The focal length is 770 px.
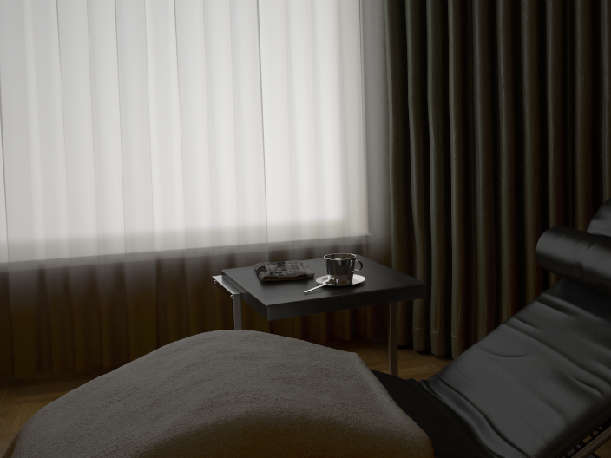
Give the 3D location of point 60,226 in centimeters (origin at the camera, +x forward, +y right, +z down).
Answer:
(308, -96, -1)

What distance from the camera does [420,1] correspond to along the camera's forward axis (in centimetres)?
301

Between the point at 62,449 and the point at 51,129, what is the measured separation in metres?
1.73

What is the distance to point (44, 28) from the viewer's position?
2.93 metres

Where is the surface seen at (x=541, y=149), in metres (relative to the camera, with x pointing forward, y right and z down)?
(2.86, 0.90, -0.30)

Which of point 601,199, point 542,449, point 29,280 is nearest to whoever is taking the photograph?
point 542,449

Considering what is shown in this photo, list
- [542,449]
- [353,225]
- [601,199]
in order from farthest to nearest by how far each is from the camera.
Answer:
[353,225] → [601,199] → [542,449]

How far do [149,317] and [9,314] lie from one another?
1.73ft

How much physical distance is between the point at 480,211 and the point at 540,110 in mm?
451

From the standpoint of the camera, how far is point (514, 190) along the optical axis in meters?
2.91

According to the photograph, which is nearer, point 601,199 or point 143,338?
point 601,199

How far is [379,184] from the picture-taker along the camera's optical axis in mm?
3295

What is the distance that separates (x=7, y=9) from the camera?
2887 millimetres

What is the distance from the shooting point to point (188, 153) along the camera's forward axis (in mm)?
3100

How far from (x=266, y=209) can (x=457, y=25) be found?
1.08m

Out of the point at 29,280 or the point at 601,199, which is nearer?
the point at 601,199

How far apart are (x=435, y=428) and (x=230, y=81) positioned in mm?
1858

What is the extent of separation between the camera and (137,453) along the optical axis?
1.40m

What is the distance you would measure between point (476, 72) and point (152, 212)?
140 cm

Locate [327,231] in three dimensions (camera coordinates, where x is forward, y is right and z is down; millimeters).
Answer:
(3284, 95, 8)

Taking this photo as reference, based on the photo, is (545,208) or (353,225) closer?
(545,208)

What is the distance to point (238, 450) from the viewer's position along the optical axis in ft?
4.55

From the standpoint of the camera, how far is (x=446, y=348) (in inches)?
124
